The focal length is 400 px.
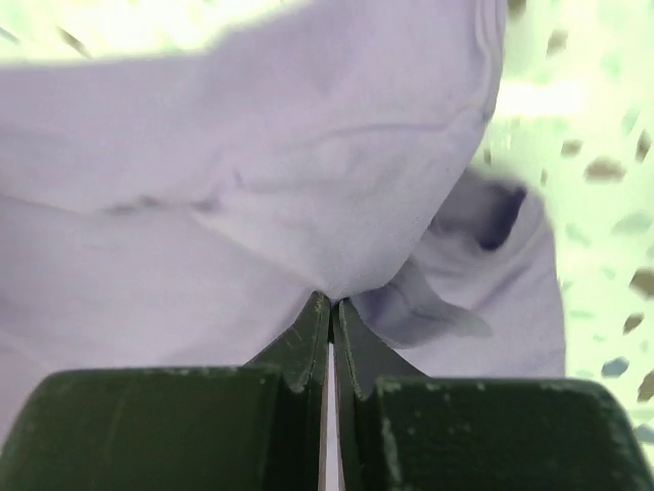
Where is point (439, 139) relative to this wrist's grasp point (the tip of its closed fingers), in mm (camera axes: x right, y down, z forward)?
(60, -81, 77)

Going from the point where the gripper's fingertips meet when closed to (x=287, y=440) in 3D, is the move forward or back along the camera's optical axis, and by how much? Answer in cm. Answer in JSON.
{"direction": "back", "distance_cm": 10.3}

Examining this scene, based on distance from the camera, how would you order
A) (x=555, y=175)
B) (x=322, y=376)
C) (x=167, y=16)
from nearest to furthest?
(x=322, y=376) < (x=555, y=175) < (x=167, y=16)

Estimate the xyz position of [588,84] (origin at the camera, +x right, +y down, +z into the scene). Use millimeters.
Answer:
(139, -92, 218)

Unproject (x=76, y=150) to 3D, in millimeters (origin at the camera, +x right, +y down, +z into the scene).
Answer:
(-186, -73, 286)

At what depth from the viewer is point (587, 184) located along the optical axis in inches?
9.04

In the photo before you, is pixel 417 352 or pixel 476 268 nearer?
pixel 476 268

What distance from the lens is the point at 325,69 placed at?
237 mm

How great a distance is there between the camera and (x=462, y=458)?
2.9 cm

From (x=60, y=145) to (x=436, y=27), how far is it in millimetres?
268

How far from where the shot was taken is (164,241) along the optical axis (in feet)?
0.96

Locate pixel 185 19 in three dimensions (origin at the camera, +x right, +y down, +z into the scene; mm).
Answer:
(-96, -149, 256)

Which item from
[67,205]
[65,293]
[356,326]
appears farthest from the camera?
[65,293]

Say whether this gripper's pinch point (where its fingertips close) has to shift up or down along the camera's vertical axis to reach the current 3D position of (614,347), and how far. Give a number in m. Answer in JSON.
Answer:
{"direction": "down", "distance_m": 0.041}

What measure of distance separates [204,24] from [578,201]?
0.25 meters

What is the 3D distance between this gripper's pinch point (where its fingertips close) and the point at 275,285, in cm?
13.7

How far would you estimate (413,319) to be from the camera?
265 millimetres

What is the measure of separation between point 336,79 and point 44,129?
22.0cm

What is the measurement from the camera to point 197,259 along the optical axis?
0.953 feet

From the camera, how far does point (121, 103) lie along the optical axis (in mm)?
275

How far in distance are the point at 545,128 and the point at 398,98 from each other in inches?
3.38

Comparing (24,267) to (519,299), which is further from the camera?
(24,267)

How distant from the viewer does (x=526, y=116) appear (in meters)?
0.23

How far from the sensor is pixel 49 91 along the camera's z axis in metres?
0.29

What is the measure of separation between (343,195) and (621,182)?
15.9 cm

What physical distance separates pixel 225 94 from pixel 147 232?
11.6cm

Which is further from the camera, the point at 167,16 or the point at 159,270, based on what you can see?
the point at 159,270
